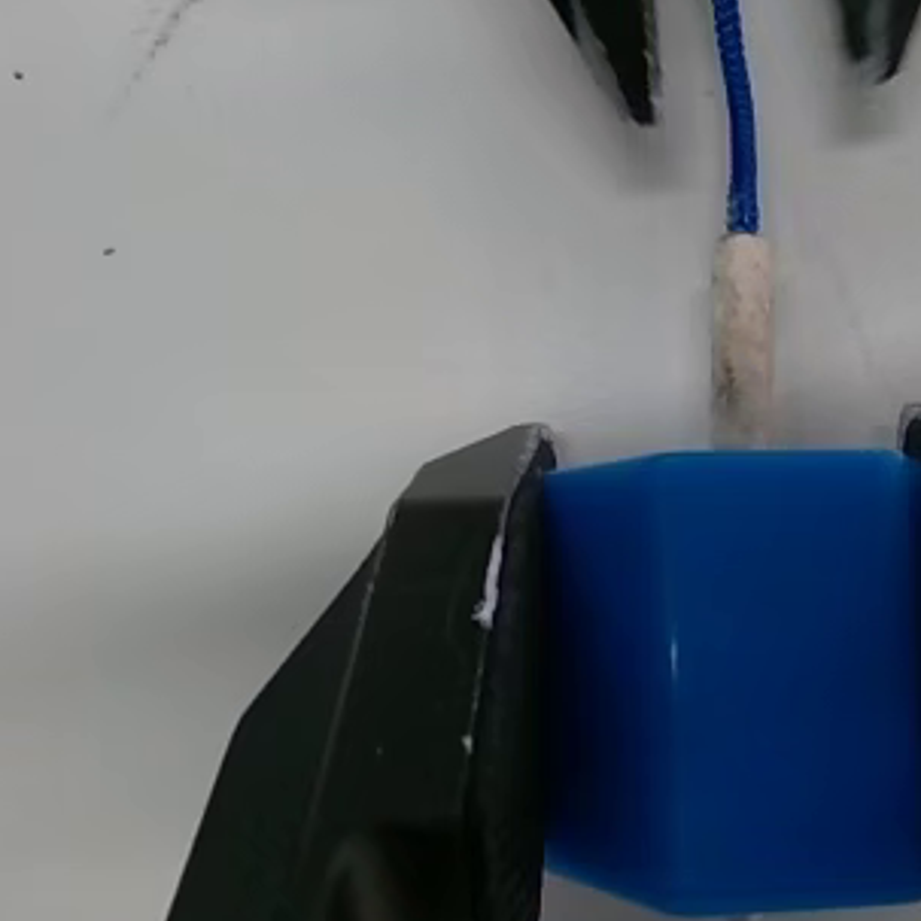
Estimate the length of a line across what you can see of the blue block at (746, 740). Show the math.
True size ~ 2.9 cm
Opposite edges: (744, 451), (748, 913)
Apparent size = sqrt((748 - 744)**2 + (913 - 451)**2) = 462 px
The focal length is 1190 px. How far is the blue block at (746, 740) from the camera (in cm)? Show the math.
Distance from the camera = focal length * true size / apparent size = 1190 * 2.9 / 462 = 7.5 cm
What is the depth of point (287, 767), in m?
0.063
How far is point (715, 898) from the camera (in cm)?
7.3
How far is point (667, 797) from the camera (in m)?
0.074
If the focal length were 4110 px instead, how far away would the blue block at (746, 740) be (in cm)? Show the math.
Distance from the camera = focal length * true size / apparent size = 4110 * 2.9 / 462 = 25.8 cm
